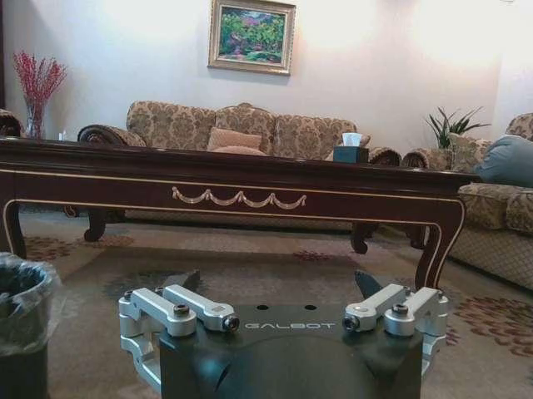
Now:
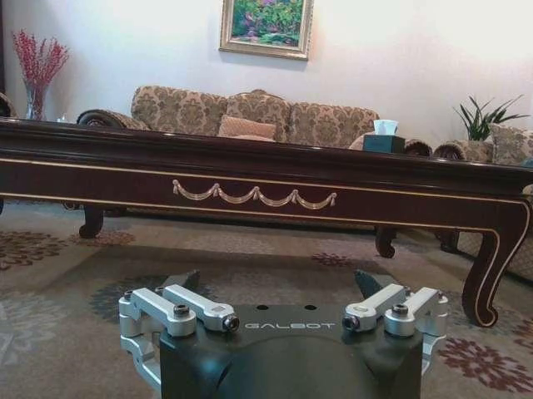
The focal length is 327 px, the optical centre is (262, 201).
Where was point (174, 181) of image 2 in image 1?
[173, 187]
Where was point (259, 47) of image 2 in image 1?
[245, 64]
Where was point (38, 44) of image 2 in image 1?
[38, 63]
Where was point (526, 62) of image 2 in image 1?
[488, 76]
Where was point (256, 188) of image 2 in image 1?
[241, 192]
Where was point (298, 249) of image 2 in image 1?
[282, 248]
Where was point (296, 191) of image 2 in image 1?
[273, 194]
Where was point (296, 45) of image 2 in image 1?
[279, 61]
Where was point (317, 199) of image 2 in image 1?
[291, 200]
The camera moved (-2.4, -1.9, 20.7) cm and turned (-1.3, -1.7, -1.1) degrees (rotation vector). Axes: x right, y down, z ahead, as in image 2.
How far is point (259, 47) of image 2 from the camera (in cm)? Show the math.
Match in image 1: (245, 64)
Lens distortion: small
Corrected for the turn = (245, 64) rotated by (1.3, 1.7, 1.1) degrees = (257, 55)
Parallax in y = 55 - 47 = 8 px, too small to triangulate
Estimated depth: about 288.1 cm
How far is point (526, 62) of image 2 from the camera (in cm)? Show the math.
Match in image 1: (488, 76)
Lens distortion: small
Corrected for the turn = (488, 76) rotated by (1.3, 1.7, 1.1) degrees = (507, 69)
Parallax in x = 507 - 526 = -19 px
Pixels from centre = 507 - 262 = 245 px
Depth = (focal length * move right - pixels from centre * move ahead) / parallax = (327 * (-2.4) - 245 * 20.7) / (-19) = (-784.8 - 5071.5) / (-19) = -5856.3 / (-19) = 308.2 cm
